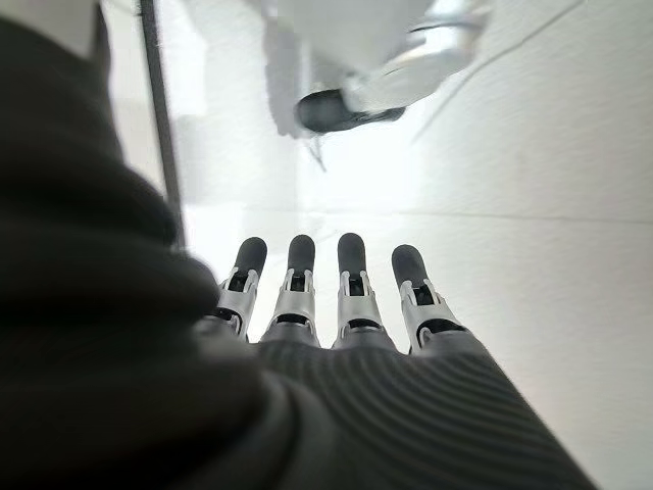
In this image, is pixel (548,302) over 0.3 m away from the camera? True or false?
true
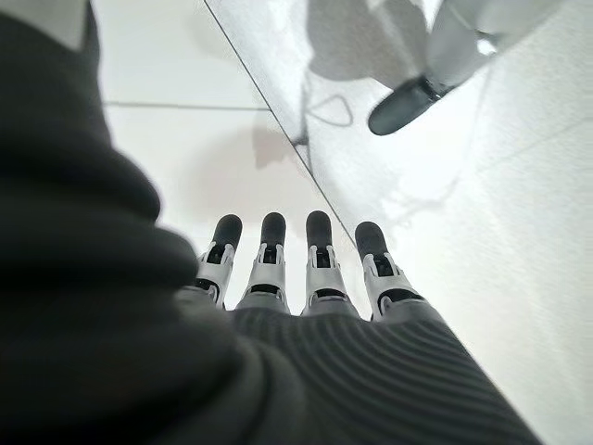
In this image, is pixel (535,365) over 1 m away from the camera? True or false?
false
